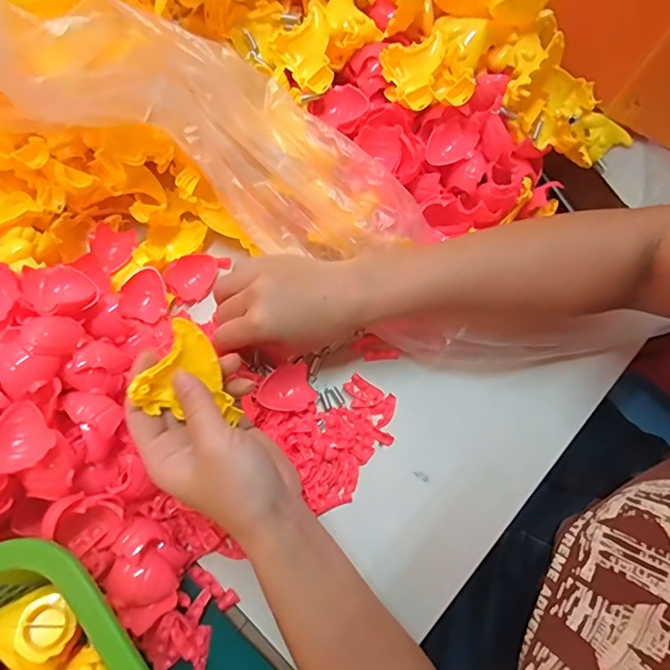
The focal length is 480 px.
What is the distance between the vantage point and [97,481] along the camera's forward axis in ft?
1.110

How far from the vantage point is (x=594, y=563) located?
295 millimetres

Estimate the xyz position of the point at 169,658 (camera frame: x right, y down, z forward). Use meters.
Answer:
(-0.117, 0.230, 0.338)

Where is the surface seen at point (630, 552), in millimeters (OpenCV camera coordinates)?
(172, 127, 278)

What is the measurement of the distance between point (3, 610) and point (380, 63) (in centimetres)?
49.6

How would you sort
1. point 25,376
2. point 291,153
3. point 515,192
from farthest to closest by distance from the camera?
point 515,192
point 291,153
point 25,376

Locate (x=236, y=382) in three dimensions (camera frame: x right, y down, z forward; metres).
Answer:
(-0.064, 0.031, 0.313)

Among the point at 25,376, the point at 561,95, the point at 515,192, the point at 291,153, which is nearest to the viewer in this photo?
the point at 25,376

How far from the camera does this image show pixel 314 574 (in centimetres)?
28.4

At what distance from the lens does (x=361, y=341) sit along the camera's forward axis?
1.381 ft

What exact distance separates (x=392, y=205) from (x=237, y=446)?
0.213m

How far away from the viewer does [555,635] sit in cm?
29.5

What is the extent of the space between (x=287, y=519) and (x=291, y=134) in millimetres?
277

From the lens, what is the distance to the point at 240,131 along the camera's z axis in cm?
36.9

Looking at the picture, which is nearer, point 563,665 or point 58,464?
point 563,665

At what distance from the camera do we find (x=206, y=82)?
351 mm

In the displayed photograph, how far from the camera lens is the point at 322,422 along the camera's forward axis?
1.296 ft

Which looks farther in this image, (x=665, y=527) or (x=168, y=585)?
(x=168, y=585)

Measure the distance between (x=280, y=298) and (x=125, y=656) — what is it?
23.1cm

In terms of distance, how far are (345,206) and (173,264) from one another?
163mm

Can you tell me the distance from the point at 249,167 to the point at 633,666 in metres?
0.399

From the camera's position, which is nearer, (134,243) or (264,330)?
(264,330)

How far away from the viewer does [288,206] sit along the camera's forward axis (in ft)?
1.269
